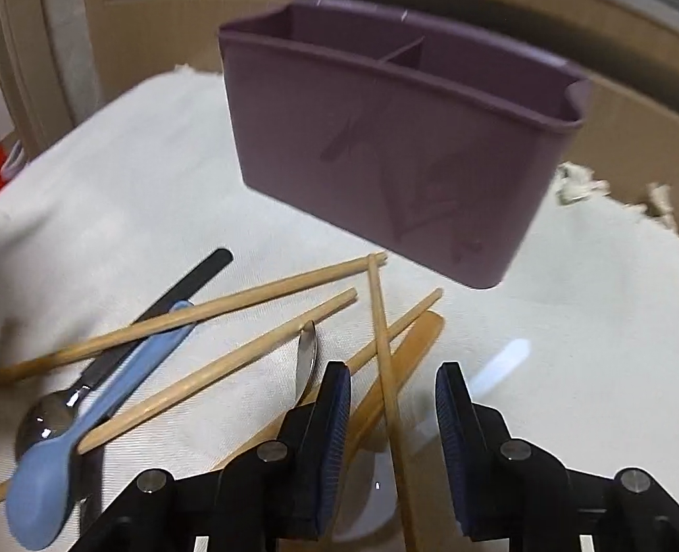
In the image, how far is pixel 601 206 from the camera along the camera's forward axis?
0.233m

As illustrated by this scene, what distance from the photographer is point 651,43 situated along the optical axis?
155 mm

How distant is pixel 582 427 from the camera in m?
0.153

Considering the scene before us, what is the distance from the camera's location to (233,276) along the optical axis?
0.211 metres

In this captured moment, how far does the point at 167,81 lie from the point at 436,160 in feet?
1.113

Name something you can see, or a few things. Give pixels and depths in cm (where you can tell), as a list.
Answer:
- cloth-covered counter [624,347]: 17.7 cm
- black-handled metal spoon [59,406]: 15.8 cm
- wooden spoon [402,372]: 17.3 cm
- blue spoon [64,452]
- white spoon [502,363]: 17.7 cm
- purple bin [394,156]: 17.4 cm

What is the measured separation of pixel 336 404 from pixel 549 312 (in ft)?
0.488

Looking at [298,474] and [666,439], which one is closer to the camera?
[298,474]

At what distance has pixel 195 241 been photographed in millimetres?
227

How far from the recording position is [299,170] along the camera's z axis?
0.217m

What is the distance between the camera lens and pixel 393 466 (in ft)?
0.484

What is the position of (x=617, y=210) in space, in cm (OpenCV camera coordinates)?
(19.0, -4.5, 22.9)

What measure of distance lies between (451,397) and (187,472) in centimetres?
11.5

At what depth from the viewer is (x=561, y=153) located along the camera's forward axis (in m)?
0.137

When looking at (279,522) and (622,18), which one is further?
(622,18)

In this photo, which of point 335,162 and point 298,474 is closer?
point 298,474

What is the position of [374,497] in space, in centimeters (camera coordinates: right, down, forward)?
(1.1, 8.7, 14.2)

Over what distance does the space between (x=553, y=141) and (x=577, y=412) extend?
12.3cm
